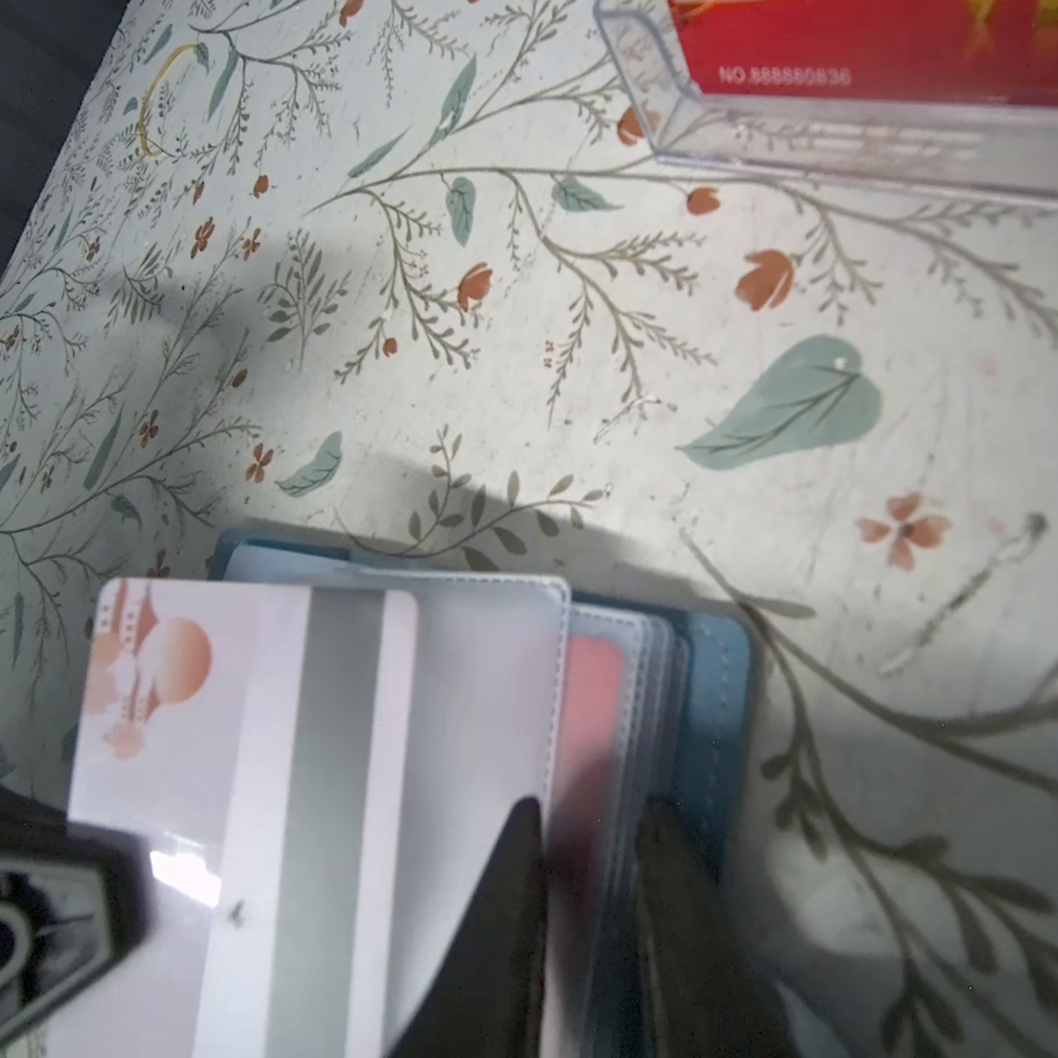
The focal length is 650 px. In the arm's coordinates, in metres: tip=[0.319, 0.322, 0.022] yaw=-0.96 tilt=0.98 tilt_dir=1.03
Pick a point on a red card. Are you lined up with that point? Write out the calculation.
Red card: at (594, 694)
Going straight down, the gripper lands at: (592, 837)
Offset right in the picture ≈ 0.003 m
Offset up in the picture ≈ 0.019 m
Picture right, in the arm's axes = (cos(yaw), sin(yaw)) = (cos(-0.96), sin(-0.96)) = (0.574, -0.819)
Picture up, in the arm's axes = (-sin(yaw), cos(yaw)) = (0.819, 0.574)
Move = offset right × picture right + offset up × picture up = 0.003 × (0.574, -0.819) + 0.019 × (0.819, 0.574) = (0.017, 0.008) m
Target = tip + move = (0.319, 0.322) + (0.017, 0.008) = (0.336, 0.330) m
Distance to move = √(0.017² + 0.008²) = 0.019 m
Lined up (within 0.02 m)? 0.019 < 0.02, so yes
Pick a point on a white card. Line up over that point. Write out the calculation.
White card: at (268, 754)
Going straight down, the gripper lands at: (592, 837)
Offset right in the picture ≈ -0.042 m
Offset up in the picture ≈ 0.012 m
Picture right, in the arm's axes = (cos(yaw), sin(yaw)) = (cos(-0.96), sin(-0.96)) = (0.574, -0.819)
Picture up, in the arm's axes = (-sin(yaw), cos(yaw)) = (0.819, 0.574)
Move = offset right × picture right + offset up × picture up = -0.042 × (0.574, -0.819) + 0.012 × (0.819, 0.574) = (-0.014, 0.041) m
Target = tip + move = (0.319, 0.322) + (-0.014, 0.041) = (0.305, 0.363) m
Distance to move = √((-0.014)² + 0.041²) = 0.043 m
Lined up to begin with (within 0.02 m)? 0.043 ≥ 0.02, so no
